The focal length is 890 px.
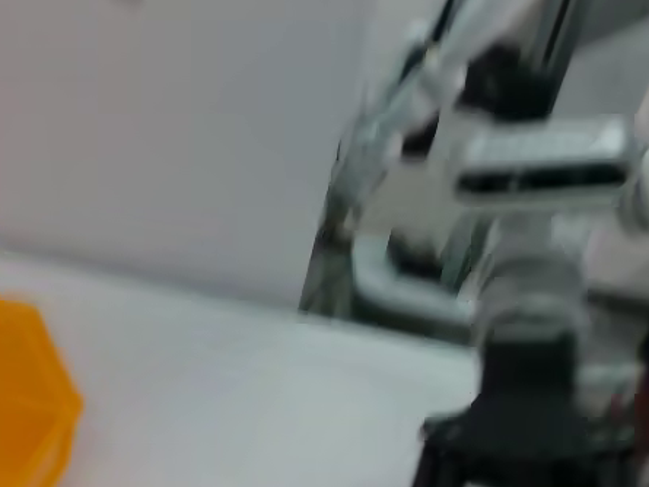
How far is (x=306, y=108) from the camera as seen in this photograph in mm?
824

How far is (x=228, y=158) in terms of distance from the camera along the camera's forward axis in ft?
2.760

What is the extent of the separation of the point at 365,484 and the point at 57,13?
0.486m

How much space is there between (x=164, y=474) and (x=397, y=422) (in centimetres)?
23.6

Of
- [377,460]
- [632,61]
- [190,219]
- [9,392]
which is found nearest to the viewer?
[9,392]

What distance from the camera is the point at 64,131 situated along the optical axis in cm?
82.9

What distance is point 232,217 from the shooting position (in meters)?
0.862

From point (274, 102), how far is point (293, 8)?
85mm

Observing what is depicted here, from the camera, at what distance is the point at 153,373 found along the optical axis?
74.9cm

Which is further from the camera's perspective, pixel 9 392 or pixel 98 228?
pixel 98 228

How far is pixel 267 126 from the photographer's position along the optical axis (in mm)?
830

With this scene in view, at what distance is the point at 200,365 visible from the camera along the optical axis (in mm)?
783

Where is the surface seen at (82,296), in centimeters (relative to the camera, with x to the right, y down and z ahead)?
(-23.6, 5.2, 85.7)

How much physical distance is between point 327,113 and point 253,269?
0.173 m

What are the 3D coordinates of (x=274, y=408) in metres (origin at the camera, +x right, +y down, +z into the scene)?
(-0.042, 0.140, 0.742)

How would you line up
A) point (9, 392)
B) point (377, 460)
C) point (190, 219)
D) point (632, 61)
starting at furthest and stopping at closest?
point (632, 61) > point (190, 219) > point (377, 460) > point (9, 392)

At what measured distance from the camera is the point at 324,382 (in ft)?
2.662

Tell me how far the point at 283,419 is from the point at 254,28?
344mm

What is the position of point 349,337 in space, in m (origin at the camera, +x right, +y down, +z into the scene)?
(0.026, 0.098, 0.924)

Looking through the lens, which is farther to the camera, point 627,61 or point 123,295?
point 627,61

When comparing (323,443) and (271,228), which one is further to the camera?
(271,228)

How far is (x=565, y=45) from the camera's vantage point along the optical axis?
198.1cm

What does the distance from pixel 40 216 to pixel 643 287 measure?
2.523m
